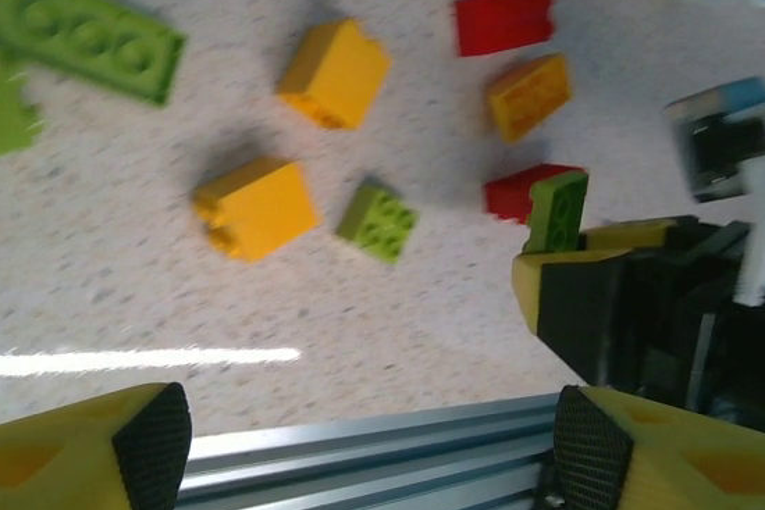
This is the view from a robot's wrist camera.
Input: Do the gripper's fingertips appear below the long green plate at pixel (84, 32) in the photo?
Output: Yes.
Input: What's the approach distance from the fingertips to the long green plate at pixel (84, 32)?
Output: 5.3 in from the fingertips.
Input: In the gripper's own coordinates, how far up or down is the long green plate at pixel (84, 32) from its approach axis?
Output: Shift 1.7 in up.
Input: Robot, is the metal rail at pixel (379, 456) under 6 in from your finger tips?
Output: no
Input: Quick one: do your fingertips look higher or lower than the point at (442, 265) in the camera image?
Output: In the camera image, the fingertips appear lower than the point at (442, 265).
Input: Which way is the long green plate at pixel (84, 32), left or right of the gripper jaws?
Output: Should be left.
